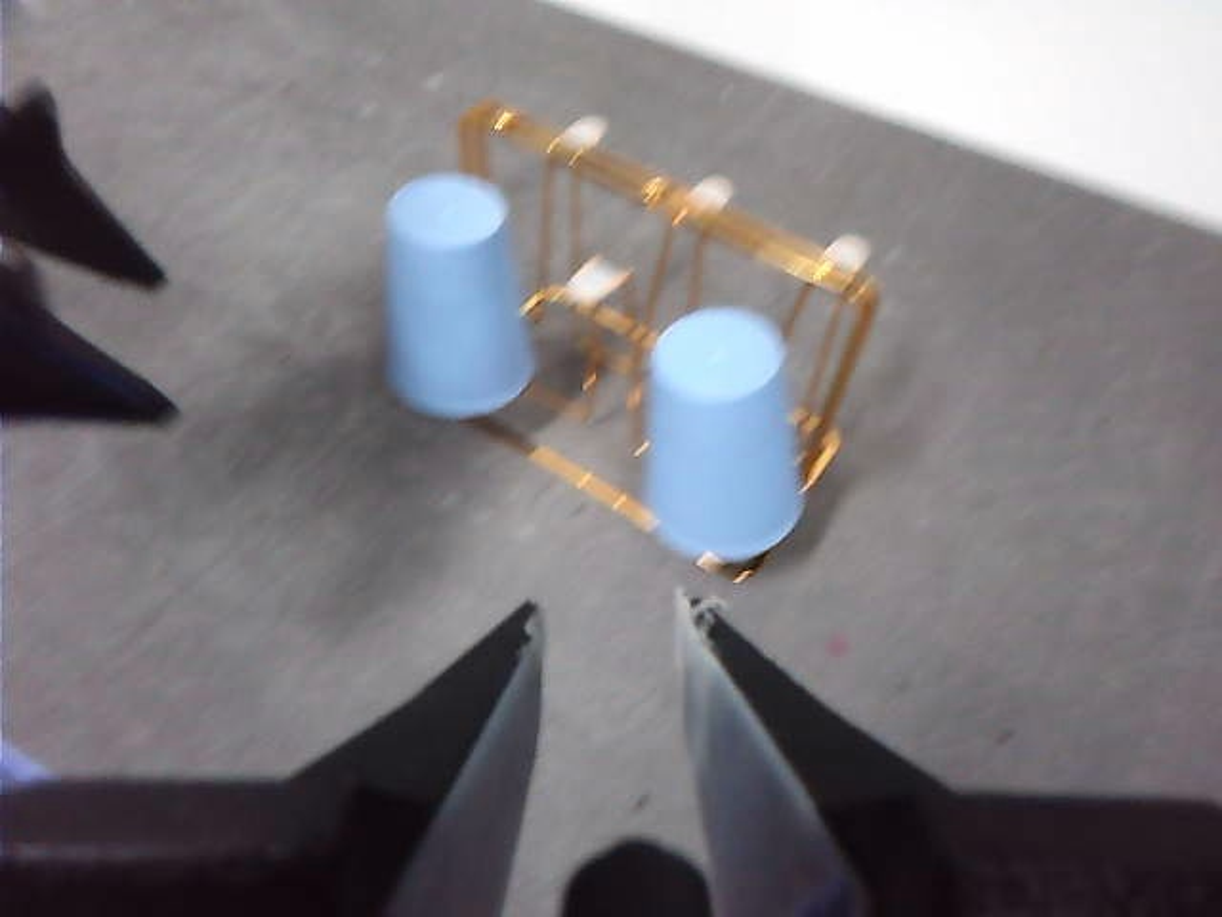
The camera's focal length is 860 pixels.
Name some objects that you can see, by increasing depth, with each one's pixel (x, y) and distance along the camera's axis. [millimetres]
light blue cup: [722, 476]; 389 mm
light blue cup: [459, 344]; 429 mm
gold metal cup rack: [619, 327]; 580 mm

